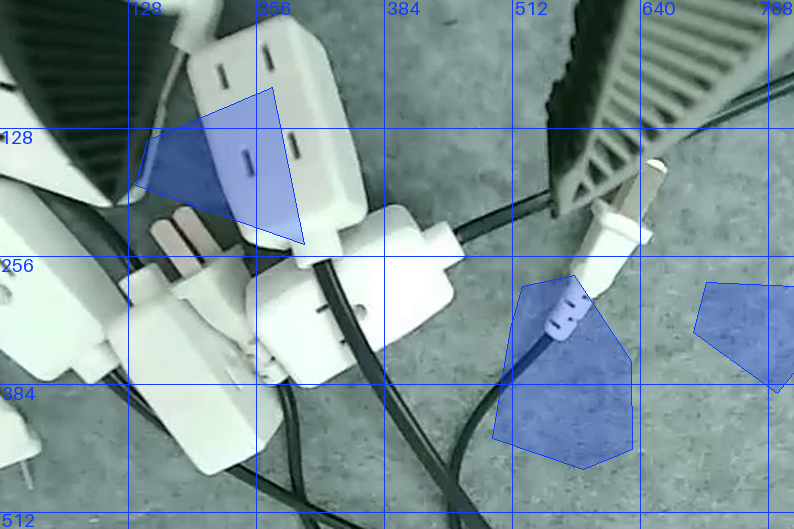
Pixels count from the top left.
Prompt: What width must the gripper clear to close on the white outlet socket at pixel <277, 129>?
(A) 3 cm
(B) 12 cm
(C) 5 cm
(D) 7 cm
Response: (A) 3 cm

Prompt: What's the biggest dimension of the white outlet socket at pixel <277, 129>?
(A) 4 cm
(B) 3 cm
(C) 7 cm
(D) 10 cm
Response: (A) 4 cm

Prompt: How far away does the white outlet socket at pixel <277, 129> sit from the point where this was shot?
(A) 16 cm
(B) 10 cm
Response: (A) 16 cm

